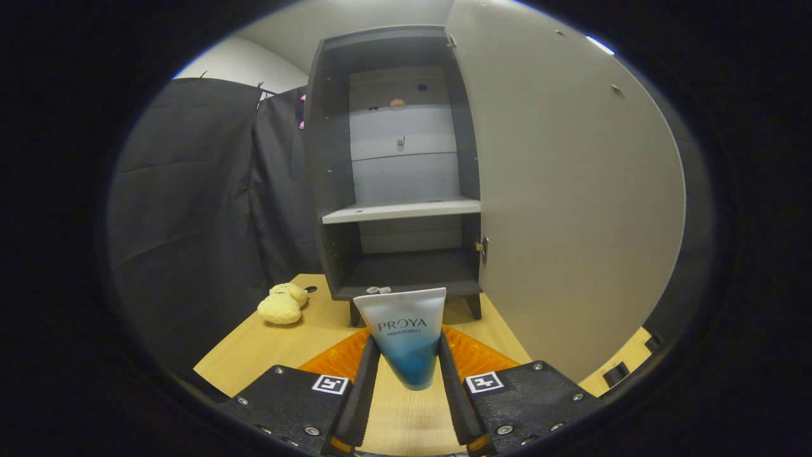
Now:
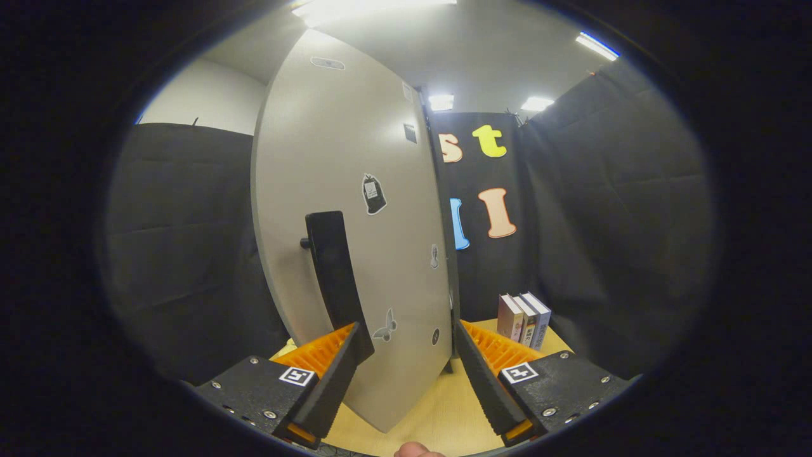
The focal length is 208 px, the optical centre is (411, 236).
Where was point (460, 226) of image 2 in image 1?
hidden
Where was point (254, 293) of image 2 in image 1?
[235, 241]
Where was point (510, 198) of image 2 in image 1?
hidden
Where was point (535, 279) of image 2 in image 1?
hidden
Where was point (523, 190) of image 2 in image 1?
hidden
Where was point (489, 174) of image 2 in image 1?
hidden
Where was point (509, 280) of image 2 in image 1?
hidden
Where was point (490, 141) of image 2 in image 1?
hidden
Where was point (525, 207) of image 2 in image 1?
hidden
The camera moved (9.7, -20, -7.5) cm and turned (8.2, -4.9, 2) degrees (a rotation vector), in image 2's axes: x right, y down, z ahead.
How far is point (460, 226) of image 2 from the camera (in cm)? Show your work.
In image 1: hidden, so can't triangulate
Depth ≈ 108.5 cm
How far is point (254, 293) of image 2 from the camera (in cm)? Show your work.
In image 1: (235, 241)
Lens distortion: too large to triangulate
Depth ≈ 89.4 cm
